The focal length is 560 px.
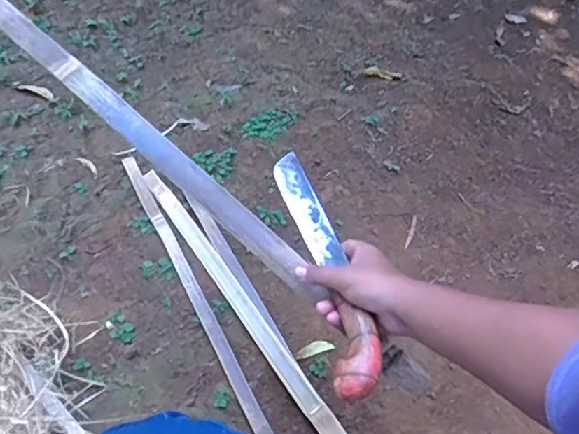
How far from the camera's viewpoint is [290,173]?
74.7 centimetres

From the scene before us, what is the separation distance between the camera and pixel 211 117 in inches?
49.80

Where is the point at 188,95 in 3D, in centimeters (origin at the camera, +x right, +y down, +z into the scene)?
(-23.9, -28.8, 132.1)

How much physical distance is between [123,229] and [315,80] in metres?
0.624

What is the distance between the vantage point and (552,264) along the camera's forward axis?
3.424 ft

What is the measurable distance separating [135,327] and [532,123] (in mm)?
976

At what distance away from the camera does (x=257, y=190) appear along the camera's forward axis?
112.0 centimetres

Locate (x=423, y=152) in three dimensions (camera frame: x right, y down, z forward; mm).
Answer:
(293, -141, 1214)

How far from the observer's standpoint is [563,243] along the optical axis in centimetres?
107.7

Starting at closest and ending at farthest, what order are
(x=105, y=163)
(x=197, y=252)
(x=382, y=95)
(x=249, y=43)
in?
(x=197, y=252) → (x=105, y=163) → (x=382, y=95) → (x=249, y=43)

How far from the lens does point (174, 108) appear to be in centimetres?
128.6

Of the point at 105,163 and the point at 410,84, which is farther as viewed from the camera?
the point at 410,84

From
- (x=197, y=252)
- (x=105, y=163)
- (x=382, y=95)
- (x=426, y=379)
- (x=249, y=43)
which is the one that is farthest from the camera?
(x=249, y=43)

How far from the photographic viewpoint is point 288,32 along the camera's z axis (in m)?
1.520

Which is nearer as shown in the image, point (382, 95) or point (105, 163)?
point (105, 163)

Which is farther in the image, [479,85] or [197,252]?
[479,85]

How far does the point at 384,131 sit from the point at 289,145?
0.221 m

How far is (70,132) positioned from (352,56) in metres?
0.726

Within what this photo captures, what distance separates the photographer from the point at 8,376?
0.787 meters

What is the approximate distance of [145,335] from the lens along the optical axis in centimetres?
91.9

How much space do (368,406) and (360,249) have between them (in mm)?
357

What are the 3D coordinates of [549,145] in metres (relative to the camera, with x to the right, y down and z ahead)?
(0.577, -0.158, 1.236)

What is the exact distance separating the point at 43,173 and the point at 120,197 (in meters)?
0.178
